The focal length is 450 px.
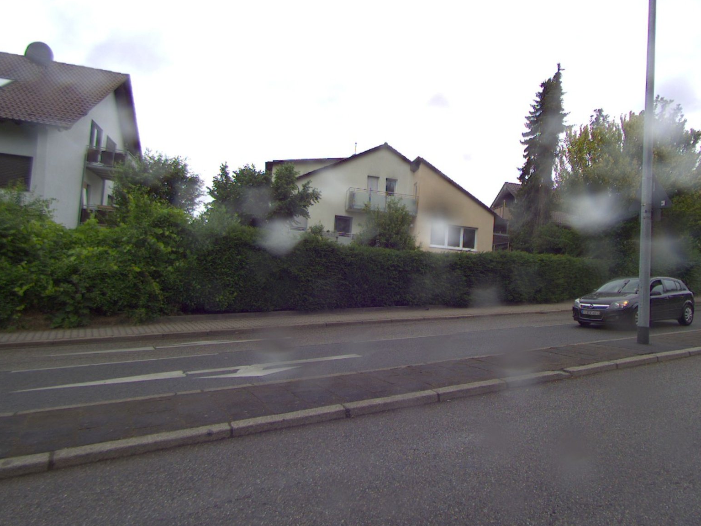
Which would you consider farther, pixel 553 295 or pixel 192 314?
pixel 553 295

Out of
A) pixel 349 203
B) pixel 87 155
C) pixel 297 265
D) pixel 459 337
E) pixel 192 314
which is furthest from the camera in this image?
pixel 349 203

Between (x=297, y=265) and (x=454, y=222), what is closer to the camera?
(x=297, y=265)

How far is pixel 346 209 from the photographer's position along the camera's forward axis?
1149 inches

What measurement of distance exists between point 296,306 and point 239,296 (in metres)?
1.96

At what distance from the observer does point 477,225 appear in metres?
29.3

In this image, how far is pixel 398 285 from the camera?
55.7 feet

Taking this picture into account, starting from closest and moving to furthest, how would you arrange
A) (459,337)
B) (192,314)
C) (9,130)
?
(459,337) → (192,314) → (9,130)

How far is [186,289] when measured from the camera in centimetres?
1309

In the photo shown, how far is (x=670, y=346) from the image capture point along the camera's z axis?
26.1 ft

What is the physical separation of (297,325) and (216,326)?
86.7 inches

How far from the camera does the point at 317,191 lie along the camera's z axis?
25.9 m

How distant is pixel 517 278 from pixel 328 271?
9386mm

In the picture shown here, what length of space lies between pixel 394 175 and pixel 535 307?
14.7 metres

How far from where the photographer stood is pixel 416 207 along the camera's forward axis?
28511 mm

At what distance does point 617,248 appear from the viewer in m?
24.3

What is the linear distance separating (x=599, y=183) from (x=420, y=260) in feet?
46.2

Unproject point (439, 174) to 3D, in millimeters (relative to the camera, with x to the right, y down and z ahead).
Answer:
(5742, -5477, 28828)

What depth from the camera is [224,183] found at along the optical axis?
24912 millimetres

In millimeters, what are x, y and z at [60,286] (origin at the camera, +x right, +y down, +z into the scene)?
(-7321, 573, 11629)

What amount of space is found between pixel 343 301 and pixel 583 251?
1566 centimetres

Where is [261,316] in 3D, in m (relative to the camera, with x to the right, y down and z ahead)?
(-2.67, 1.58, 13.75)

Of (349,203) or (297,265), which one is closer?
(297,265)
